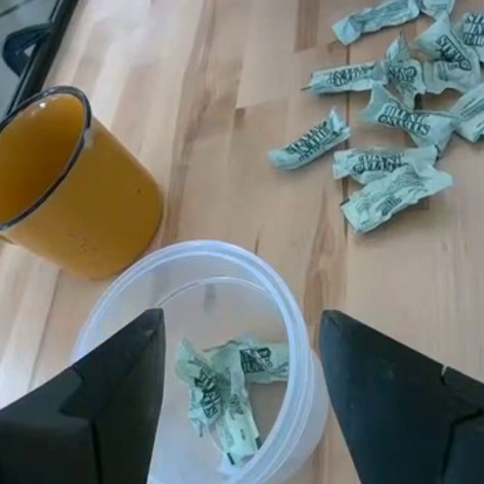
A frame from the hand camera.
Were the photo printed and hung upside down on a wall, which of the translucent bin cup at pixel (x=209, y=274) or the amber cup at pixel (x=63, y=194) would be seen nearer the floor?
the amber cup
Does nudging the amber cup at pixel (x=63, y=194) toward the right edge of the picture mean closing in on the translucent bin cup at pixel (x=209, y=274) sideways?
yes
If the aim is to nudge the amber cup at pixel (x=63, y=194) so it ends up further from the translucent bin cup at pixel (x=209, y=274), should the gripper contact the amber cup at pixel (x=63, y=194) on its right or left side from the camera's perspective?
right
